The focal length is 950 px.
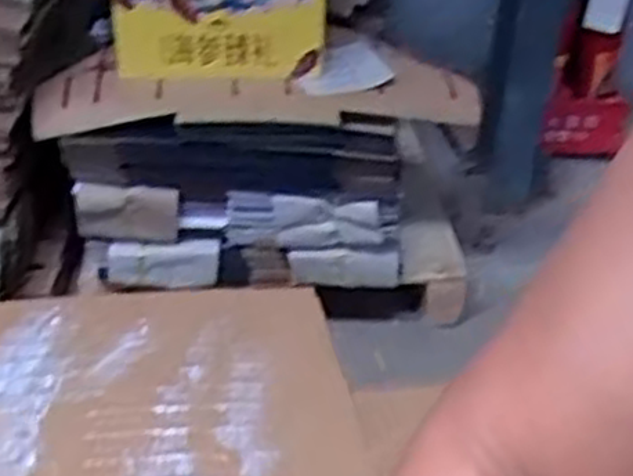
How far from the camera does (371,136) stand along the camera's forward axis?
1810 millimetres

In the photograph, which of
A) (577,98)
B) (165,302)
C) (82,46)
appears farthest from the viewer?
(577,98)

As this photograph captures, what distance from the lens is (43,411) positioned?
73.0 centimetres

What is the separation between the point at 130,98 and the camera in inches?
72.41

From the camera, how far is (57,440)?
70.0cm

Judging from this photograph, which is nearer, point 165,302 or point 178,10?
point 165,302

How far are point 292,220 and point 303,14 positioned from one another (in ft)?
1.311

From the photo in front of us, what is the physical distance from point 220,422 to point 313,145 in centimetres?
108.2

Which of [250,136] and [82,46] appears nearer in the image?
[250,136]

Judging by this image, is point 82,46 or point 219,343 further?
point 82,46

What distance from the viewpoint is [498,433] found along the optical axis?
0.324 m

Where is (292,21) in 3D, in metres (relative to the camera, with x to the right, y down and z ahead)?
(-0.049, -0.431, 1.878)

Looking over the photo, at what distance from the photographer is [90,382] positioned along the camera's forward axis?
0.763 metres

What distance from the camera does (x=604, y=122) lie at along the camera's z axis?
2773 mm

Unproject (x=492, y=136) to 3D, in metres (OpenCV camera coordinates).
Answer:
(0.476, -0.276, 2.587)

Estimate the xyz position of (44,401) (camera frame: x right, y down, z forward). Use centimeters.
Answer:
(-21.5, 12.9, 74.0)

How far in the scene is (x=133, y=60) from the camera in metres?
1.837

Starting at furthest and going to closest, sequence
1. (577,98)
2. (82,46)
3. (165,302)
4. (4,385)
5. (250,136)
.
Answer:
(577,98)
(82,46)
(250,136)
(165,302)
(4,385)

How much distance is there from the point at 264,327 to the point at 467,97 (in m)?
1.132

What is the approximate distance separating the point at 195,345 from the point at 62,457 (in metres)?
0.167

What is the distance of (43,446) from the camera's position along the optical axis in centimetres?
69.4

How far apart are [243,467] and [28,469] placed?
15.4 cm

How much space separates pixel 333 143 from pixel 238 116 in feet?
0.607
